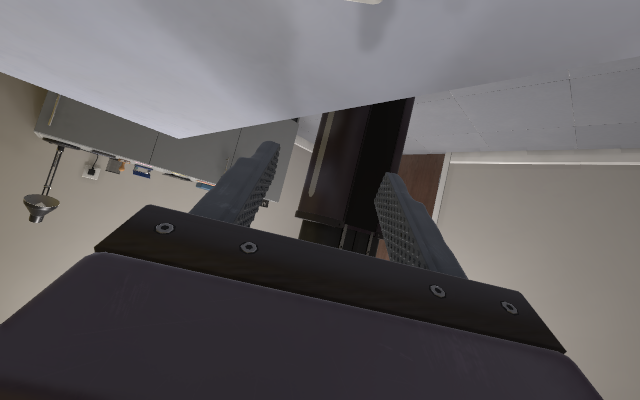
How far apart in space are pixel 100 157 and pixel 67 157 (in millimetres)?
169

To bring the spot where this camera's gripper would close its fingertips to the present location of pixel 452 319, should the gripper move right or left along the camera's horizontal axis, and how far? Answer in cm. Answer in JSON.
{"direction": "right", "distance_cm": 2.5}

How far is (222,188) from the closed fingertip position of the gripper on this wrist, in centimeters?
8.8

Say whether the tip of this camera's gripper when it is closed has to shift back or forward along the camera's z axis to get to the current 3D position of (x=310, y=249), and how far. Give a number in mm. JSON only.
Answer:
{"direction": "back", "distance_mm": 111}

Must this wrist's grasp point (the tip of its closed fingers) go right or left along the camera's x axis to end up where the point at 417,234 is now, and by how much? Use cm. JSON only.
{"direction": "right", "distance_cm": 3.6}

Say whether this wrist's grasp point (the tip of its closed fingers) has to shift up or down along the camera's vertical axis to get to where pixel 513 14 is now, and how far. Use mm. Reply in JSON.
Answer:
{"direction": "up", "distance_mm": 98}

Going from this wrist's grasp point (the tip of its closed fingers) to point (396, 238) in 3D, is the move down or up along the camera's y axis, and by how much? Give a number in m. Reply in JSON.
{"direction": "down", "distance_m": 0.037}

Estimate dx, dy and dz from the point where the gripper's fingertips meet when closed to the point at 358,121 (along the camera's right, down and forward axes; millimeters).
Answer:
(76, -150, 401)

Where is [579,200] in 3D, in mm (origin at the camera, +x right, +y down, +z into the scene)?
(1671, 3, 1767)

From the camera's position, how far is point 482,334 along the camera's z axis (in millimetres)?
64

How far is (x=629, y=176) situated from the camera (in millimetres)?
1639

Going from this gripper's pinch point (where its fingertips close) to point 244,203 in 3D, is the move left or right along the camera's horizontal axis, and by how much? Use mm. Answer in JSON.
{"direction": "left", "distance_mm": 35}

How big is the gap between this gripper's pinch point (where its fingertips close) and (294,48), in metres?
0.150

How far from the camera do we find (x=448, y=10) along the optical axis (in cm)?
18.0

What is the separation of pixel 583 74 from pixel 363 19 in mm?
1530

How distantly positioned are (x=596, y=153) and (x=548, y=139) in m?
0.295

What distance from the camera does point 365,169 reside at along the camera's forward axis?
61.9 centimetres

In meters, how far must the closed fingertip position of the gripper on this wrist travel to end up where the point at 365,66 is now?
0.138

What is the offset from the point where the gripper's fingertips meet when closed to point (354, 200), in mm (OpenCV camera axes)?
(70, 19, 418)

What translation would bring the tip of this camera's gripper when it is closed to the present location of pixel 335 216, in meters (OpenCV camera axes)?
(0.026, 0.052, 0.382)
